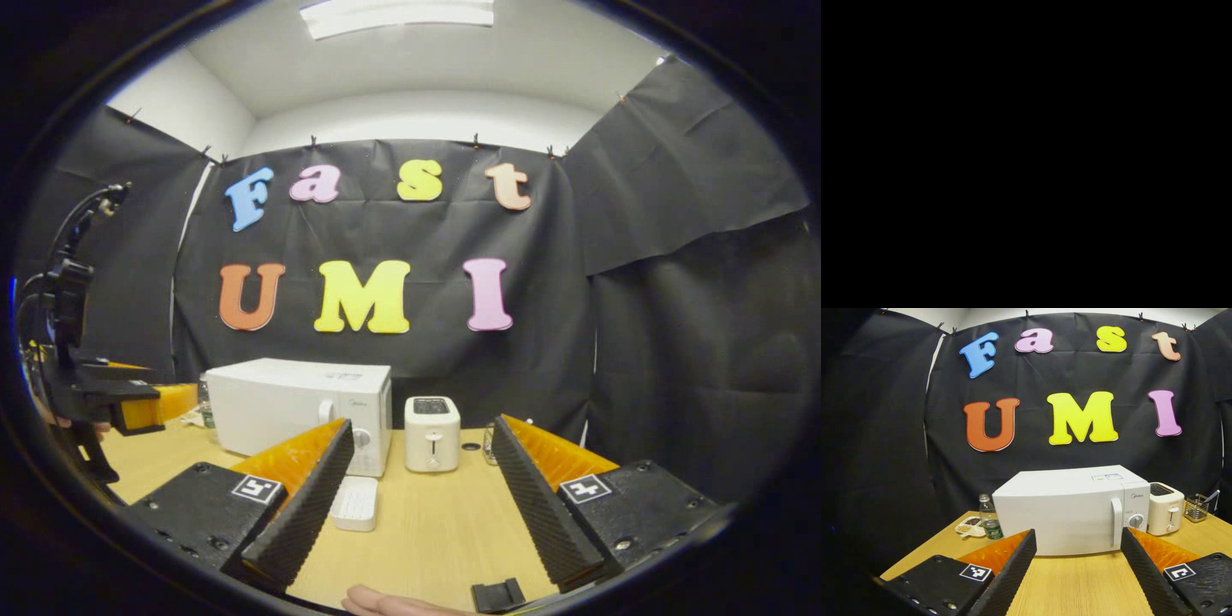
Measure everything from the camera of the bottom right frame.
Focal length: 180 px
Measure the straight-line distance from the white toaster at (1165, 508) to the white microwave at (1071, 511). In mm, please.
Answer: About 291 millimeters
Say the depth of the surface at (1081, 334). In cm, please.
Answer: About 74.1 centimeters
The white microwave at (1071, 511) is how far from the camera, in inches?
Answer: About 15.3 inches
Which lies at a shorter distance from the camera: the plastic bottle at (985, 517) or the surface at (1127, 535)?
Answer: The surface at (1127, 535)
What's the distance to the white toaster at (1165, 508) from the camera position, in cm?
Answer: About 38.1 centimeters
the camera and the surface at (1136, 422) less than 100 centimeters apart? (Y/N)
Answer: Y
